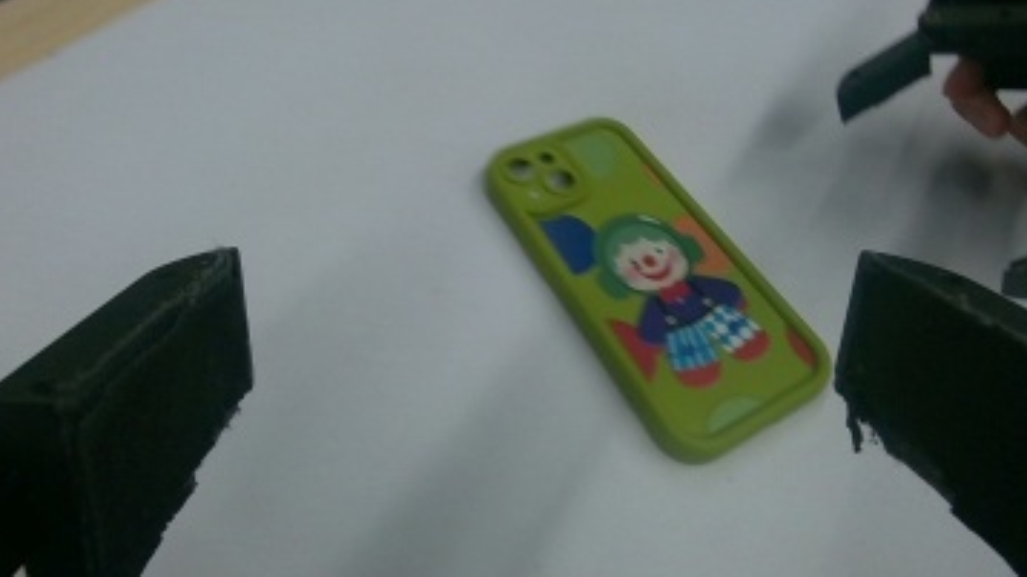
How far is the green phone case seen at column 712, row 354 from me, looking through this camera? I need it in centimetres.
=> 22.7 cm
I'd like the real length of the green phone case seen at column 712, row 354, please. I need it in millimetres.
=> 148 mm
